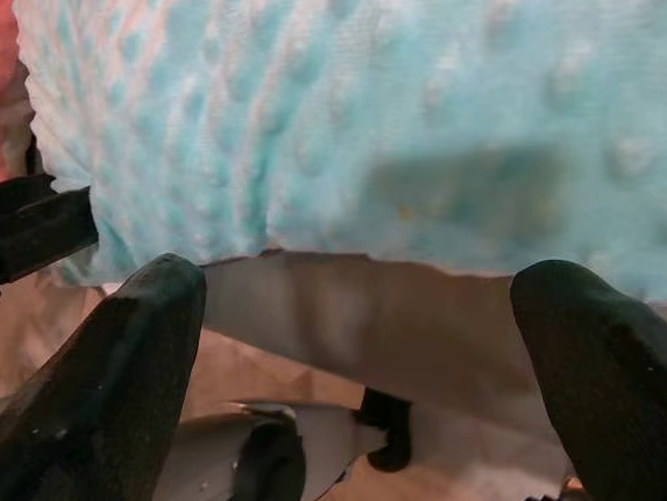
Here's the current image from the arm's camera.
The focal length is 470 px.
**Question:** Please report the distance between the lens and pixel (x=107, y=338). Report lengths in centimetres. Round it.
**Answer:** 7 centimetres.

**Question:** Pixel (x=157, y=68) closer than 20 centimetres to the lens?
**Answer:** Yes.

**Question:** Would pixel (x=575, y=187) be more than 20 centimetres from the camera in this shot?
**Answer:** No.

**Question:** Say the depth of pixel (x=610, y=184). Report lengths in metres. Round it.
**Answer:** I'd say 0.10 metres.

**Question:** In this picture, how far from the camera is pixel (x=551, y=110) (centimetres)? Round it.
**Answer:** Roughly 10 centimetres from the viewpoint.

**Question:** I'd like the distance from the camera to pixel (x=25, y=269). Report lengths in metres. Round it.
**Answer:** It's roughly 0.21 metres from the lens.

